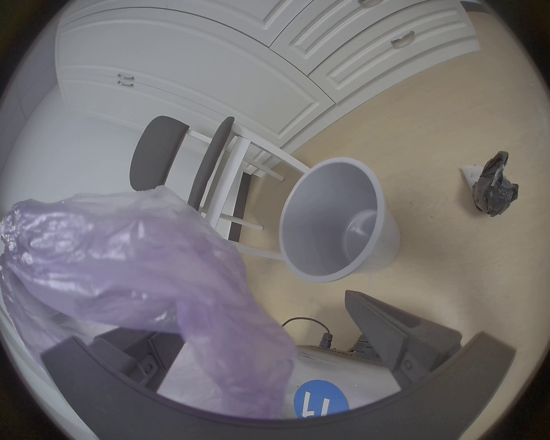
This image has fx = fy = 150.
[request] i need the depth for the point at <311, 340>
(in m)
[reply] Looks like 0.420 metres.
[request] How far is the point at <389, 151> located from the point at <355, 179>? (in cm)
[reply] approx 27.7 centimetres
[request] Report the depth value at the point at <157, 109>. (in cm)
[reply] 56.1 centimetres.
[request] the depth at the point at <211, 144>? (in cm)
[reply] Roughly 34.8 centimetres from the viewpoint.
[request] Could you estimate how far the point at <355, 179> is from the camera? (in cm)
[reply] Maybe 26.4 centimetres.
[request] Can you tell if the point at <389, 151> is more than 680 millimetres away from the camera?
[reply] Nope
